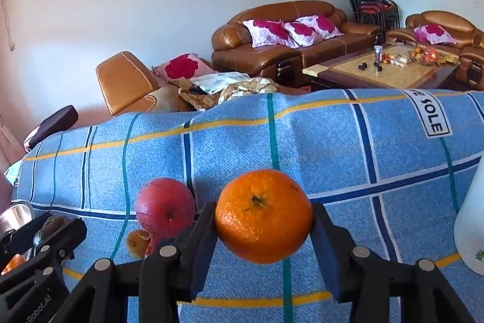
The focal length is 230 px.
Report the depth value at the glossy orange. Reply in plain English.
The glossy orange sits 9.2 centimetres from the camera.
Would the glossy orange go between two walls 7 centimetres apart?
Yes.
